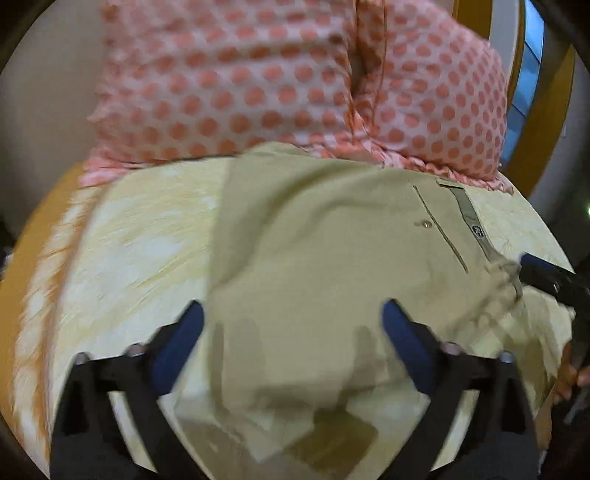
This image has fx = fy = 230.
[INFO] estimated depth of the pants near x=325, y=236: 195 millimeters
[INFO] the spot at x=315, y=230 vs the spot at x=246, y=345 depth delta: 52 millimeters
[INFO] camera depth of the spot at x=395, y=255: 201 millimeters
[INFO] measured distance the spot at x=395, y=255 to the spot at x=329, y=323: 96 millimeters
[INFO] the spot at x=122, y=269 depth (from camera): 168 millimeters
